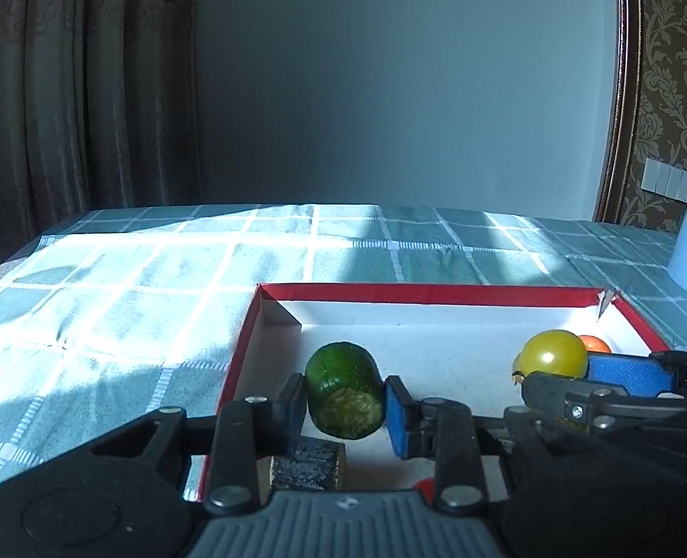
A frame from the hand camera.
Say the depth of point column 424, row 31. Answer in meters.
0.895 m
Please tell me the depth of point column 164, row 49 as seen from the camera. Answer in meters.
0.924 m
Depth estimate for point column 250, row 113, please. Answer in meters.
1.100 m
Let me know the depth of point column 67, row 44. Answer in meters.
0.564 m
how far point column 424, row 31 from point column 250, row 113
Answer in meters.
0.560 m
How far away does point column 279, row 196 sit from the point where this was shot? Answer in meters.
1.199 m
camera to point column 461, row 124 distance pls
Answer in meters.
0.985 m
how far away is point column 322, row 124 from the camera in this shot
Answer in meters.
1.074 m
